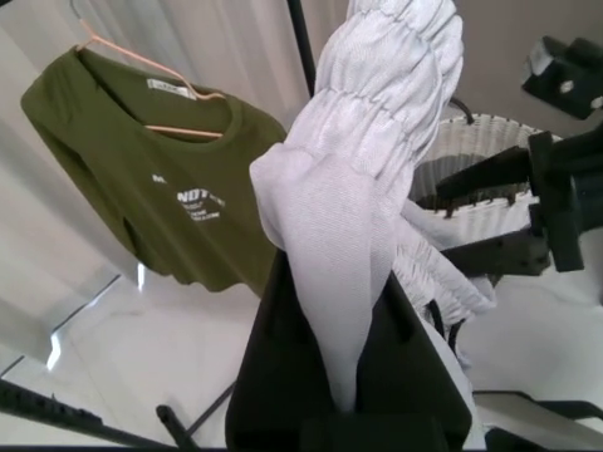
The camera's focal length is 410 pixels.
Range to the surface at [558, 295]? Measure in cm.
121.0 cm.
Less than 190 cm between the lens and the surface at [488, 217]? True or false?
True.
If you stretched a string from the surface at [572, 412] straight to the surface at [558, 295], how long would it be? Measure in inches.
18.3 in.
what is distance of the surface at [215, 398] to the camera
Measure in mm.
1241 mm.
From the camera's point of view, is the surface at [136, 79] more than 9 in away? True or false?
True.
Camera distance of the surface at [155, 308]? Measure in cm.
148.5 cm.
